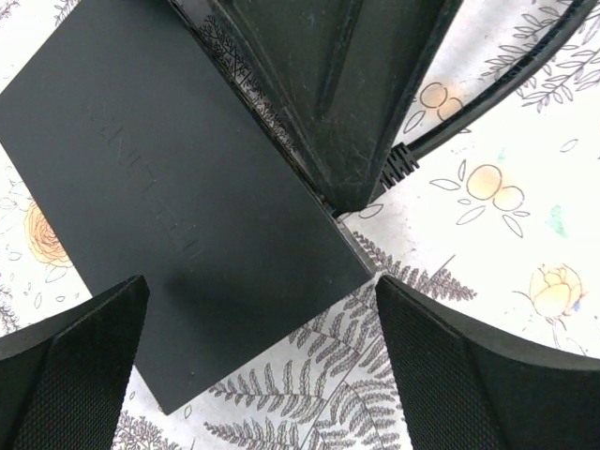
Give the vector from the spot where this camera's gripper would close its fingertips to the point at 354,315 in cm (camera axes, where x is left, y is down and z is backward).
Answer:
(-3.5, 1.6, -1.4)

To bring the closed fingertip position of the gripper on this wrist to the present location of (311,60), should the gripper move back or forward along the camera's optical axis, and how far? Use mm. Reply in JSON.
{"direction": "back", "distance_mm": 32}

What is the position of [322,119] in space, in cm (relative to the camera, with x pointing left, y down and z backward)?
(-0.6, -3.2, -12.4)

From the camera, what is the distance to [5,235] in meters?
0.204

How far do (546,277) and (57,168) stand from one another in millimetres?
194

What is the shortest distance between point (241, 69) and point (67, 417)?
140 mm

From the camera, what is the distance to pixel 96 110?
0.157 m

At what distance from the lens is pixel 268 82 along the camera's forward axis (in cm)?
11.9

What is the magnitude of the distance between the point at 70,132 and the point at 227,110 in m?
0.070

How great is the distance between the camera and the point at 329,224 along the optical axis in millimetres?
138

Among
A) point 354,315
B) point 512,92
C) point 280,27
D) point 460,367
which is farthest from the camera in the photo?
point 354,315

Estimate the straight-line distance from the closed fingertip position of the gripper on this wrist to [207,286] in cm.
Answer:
2.1

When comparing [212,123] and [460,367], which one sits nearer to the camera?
[460,367]

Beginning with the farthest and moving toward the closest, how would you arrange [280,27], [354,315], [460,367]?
1. [354,315]
2. [280,27]
3. [460,367]

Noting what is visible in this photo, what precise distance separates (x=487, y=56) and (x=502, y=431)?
0.416ft

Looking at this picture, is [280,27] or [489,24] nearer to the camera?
[280,27]

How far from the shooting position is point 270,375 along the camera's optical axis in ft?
0.561

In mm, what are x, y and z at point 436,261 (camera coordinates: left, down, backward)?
(-51, 14, -155)

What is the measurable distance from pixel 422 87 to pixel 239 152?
0.237 feet

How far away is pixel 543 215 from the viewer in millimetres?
146

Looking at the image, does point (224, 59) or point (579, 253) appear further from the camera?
point (224, 59)

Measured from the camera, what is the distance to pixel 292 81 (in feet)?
0.394

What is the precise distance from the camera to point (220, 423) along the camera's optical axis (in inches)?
6.96

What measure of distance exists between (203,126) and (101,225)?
0.060 metres

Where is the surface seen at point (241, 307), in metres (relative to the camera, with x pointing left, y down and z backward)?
(0.022, 0.030, -0.146)

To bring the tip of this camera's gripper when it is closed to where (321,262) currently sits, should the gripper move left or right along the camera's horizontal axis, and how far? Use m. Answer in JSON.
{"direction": "right", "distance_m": 0.021}

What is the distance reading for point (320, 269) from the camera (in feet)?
0.454
